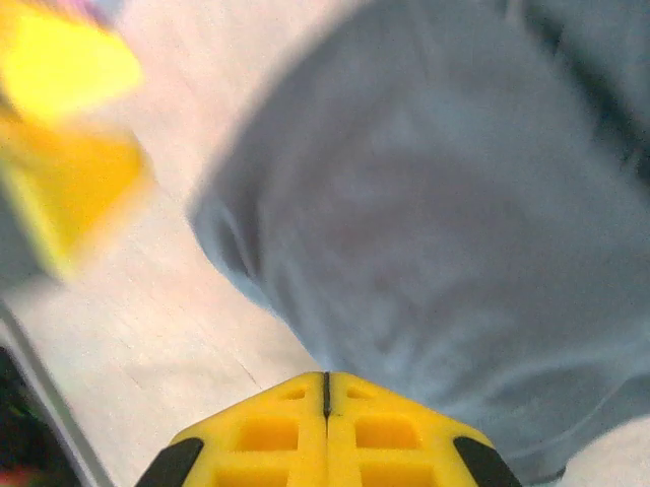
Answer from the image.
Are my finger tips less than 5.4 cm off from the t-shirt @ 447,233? No.
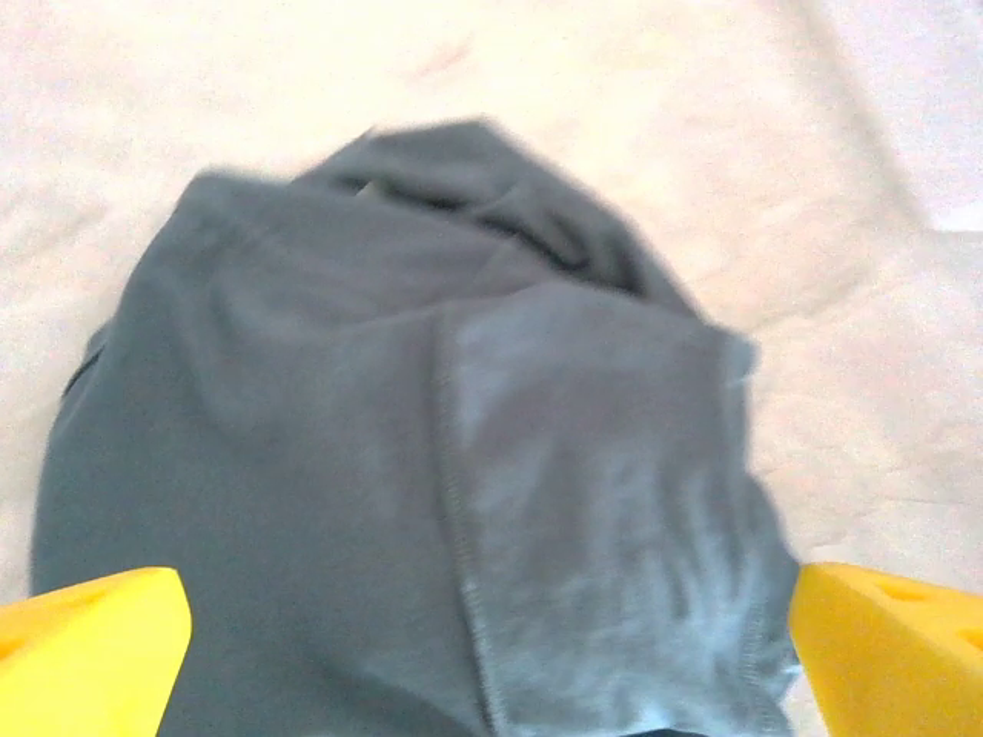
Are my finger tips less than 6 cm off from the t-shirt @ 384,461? No.
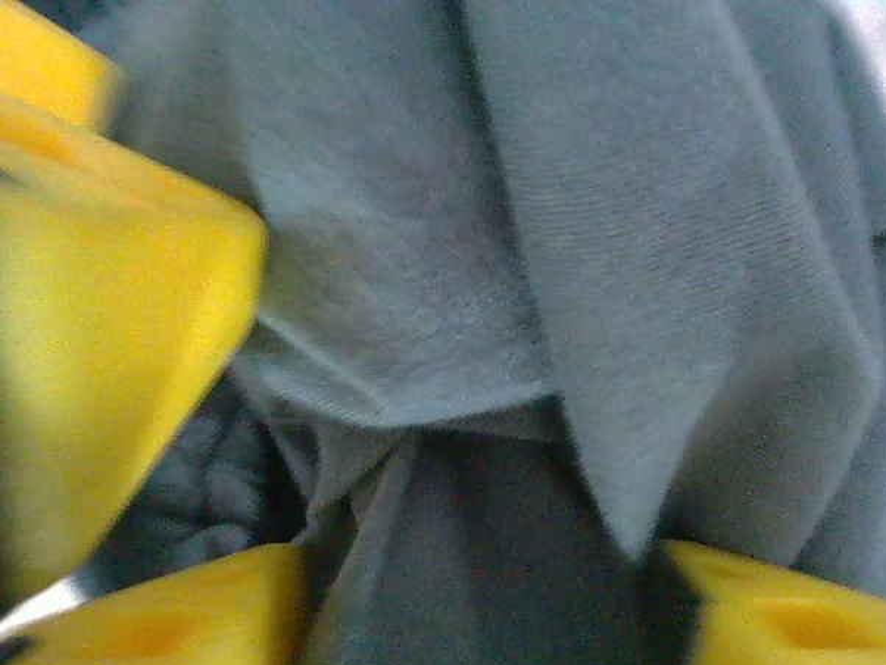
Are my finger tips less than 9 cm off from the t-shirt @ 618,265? Yes.
